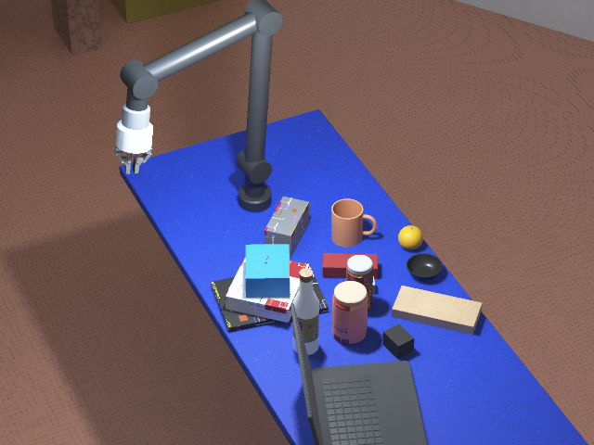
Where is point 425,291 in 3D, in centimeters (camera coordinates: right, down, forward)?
(30.6, 16.5, 410.6)

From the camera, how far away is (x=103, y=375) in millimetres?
5051

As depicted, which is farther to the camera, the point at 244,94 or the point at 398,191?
the point at 244,94

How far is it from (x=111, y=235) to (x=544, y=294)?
138.5cm

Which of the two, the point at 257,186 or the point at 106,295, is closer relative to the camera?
the point at 257,186

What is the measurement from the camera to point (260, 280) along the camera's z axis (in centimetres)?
400.8

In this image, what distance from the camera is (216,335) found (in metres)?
5.180

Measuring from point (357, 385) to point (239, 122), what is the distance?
7.319 feet

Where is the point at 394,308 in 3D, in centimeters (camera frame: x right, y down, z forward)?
(23.1, 20.2, 406.3)

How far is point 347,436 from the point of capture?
377.5 cm

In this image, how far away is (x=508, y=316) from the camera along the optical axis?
5.240 m

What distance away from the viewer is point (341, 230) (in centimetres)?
423.6

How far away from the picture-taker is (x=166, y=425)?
16.085 ft

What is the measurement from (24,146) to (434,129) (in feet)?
4.618

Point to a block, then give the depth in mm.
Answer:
(398, 341), 3956 mm

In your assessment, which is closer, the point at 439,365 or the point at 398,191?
the point at 439,365

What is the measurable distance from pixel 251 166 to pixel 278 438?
3.124 feet

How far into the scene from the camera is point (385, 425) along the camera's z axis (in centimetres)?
379.8
